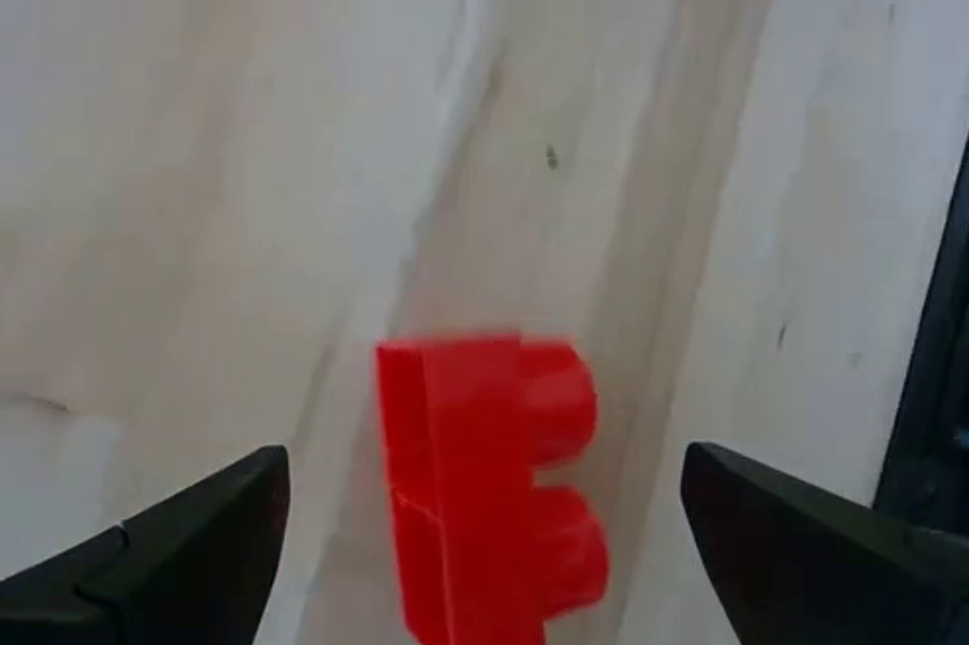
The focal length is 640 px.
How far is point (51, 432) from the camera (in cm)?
12.4
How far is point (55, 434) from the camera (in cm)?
12.4
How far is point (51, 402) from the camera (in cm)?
12.4
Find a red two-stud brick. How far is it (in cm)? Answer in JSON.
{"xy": [489, 500], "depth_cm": 11.1}
